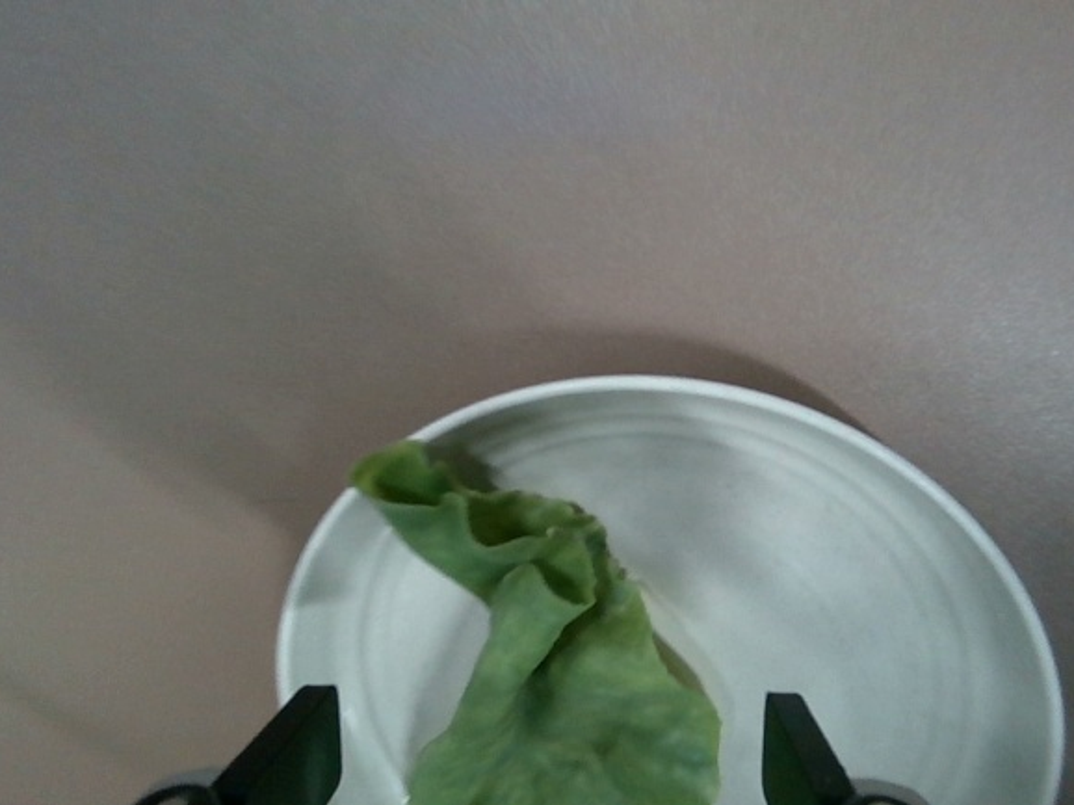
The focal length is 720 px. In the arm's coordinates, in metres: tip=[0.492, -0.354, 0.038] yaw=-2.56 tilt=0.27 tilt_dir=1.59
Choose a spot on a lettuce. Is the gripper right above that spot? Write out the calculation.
Lettuce: at (556, 688)
Going straight down, the gripper lands at: (561, 699)
Gap right in the picture ≈ -0.002 m
Gap up in the picture ≈ 0.002 m
Picture right, in the arm's axes = (cos(yaw), sin(yaw)) = (cos(-2.56), sin(-2.56)) = (-0.836, -0.549)
Picture up, in the arm's axes = (-sin(yaw), cos(yaw)) = (0.549, -0.836)
Move = gap right × picture right + gap up × picture up = -0.002 × (-0.836, -0.549) + 0.002 × (0.549, -0.836) = (0.003, -0.001) m
New position = tip + move = (0.492, -0.354) + (0.003, -0.001) = (0.495, -0.355) m
Length of the move = √(0.003² + (-0.001)²) = 0.003 m
Lined up (within 0.02 m)? 0.003 < 0.02, so yes
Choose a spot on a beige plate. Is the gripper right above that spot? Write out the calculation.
Beige plate: at (890, 595)
Going straight down, the gripper lands at: (561, 699)
Gap right in the picture ≈ 0.079 m
Gap up in the picture ≈ 0.019 m
Picture right, in the arm's axes = (cos(yaw), sin(yaw)) = (cos(-2.56), sin(-2.56)) = (-0.836, -0.549)
Picture up, in the arm's axes = (-sin(yaw), cos(yaw)) = (0.549, -0.836)
Move = gap right × picture right + gap up × picture up = 0.079 × (-0.836, -0.549) + 0.019 × (0.549, -0.836) = (-0.056, -0.059) m
New position = tip + move = (0.492, -0.354) + (-0.056, -0.059) = (0.436, -0.413) m
Length of the move = √((-0.056)² + (-0.059)²) = 0.081 m
Lined up (within 0.02 m)? 0.081 ≥ 0.02, so no
